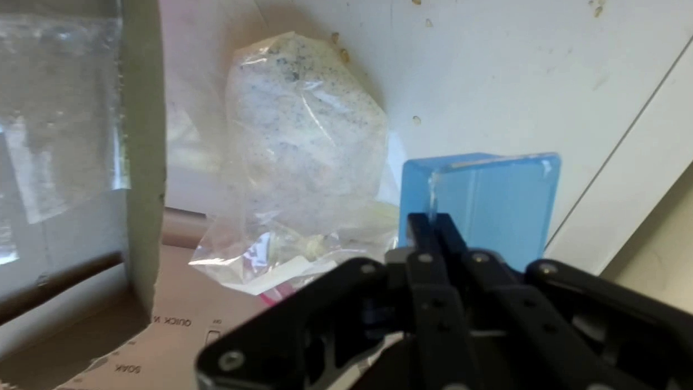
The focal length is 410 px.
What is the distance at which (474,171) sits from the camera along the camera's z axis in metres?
0.172

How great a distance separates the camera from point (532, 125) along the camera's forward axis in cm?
37.0

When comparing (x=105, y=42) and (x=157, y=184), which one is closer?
(x=105, y=42)

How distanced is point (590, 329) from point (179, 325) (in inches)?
13.87

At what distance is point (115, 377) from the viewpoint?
1.124ft

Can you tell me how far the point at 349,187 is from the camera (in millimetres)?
367

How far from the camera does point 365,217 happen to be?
15.19 inches

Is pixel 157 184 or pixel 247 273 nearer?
pixel 157 184

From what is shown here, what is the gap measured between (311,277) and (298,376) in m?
0.193

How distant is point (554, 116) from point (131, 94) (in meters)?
0.337

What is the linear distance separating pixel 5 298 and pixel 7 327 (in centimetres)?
1.7

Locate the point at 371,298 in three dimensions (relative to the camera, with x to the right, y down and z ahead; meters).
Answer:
(0.007, 0.030, 0.117)

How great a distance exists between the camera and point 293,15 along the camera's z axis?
0.306m

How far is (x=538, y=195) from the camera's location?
0.606 ft

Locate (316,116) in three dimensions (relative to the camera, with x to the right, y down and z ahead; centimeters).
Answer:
(-2.3, -6.1, 31.6)

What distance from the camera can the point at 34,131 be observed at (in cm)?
17.3

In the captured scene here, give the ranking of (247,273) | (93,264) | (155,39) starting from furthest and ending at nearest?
(247,273) → (93,264) → (155,39)
